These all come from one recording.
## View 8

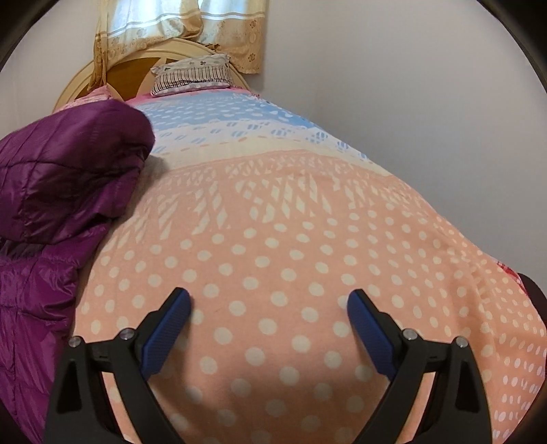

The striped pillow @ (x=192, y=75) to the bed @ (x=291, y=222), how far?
Looks like 1402 mm.
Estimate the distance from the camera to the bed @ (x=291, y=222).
167 mm, roughly.
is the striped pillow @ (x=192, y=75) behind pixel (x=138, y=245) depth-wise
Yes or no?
yes
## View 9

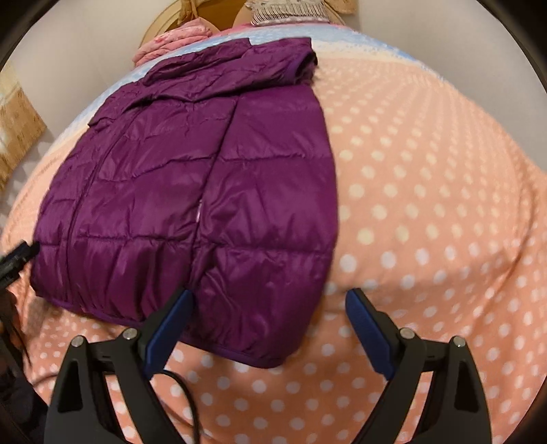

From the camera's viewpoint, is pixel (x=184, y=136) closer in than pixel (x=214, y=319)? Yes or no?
no
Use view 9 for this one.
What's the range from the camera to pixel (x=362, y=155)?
137 mm.
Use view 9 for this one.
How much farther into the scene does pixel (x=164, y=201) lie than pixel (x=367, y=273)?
Just about 23 mm.
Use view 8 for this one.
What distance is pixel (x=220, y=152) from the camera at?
About 268 mm from the camera.
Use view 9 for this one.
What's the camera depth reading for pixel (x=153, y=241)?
I'd estimate 116 mm.
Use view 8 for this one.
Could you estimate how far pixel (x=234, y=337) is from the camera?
I'd estimate 101 mm.
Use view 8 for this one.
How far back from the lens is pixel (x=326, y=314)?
114 mm from the camera.
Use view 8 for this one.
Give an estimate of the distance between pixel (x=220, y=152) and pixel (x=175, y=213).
Straight line: 136 mm.
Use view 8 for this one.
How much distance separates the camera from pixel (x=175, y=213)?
Estimated at 170 mm.
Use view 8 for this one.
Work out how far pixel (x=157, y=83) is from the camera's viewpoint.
Maybe 951 mm.
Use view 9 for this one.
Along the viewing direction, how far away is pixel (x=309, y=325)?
Its depth is about 102 mm.
